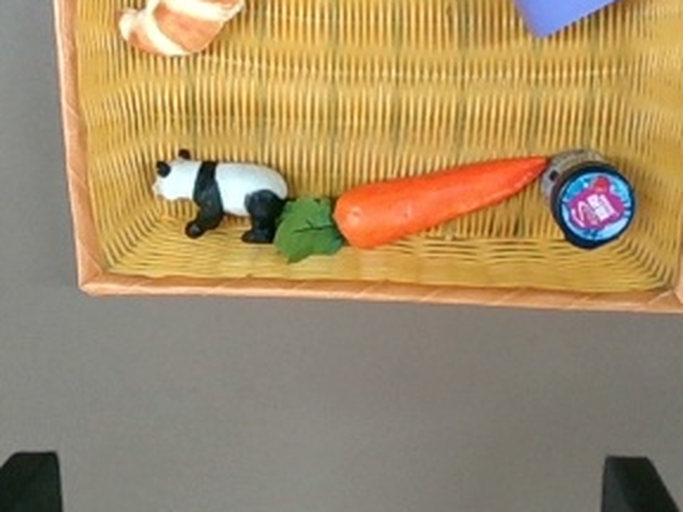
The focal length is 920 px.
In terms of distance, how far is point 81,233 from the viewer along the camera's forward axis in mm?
603

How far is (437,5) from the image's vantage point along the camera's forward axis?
1.943 feet

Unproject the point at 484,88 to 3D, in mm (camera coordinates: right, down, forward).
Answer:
(96, -112, 602)

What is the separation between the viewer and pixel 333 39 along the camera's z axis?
1.984 feet

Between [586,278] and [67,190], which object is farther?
[67,190]

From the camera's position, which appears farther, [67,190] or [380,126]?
[67,190]

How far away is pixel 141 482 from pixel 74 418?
0.225ft

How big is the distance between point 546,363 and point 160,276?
0.274m

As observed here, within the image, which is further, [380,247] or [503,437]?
[503,437]

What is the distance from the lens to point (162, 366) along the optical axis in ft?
2.244

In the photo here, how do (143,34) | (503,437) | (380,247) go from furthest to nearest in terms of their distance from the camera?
(503,437) → (380,247) → (143,34)

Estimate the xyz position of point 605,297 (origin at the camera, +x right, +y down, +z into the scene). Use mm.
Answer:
(167, 26, 576)

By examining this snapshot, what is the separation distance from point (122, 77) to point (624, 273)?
35.5cm

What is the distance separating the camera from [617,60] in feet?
1.922

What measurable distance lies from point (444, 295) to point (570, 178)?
11.0 centimetres

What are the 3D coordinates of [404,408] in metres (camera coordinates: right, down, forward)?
(0.046, 0.109, 0.673)

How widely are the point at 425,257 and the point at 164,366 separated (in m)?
0.212

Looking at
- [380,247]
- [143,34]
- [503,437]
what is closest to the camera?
[143,34]

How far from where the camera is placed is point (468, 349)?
0.657 metres

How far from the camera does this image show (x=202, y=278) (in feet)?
1.986

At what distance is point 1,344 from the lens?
693 millimetres

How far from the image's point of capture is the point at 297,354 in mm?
671
